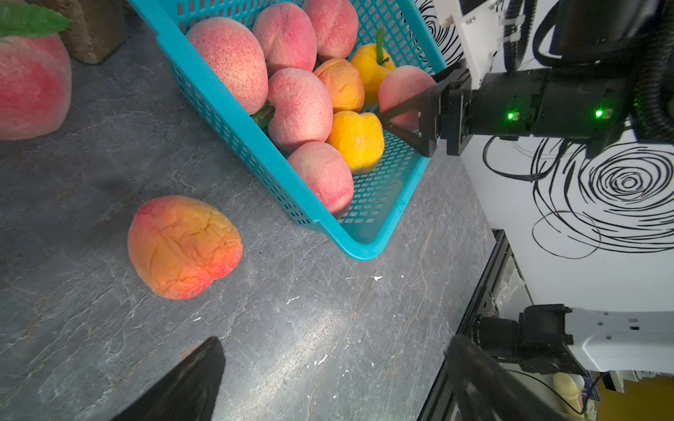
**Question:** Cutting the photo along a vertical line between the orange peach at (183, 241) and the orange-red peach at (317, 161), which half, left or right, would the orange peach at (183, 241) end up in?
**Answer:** left

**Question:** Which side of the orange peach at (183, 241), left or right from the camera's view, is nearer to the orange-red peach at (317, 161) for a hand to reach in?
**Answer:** right

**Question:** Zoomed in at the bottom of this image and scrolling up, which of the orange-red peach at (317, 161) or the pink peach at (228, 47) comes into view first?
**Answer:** the orange-red peach

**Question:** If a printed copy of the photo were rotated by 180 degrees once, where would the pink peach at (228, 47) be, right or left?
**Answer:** right

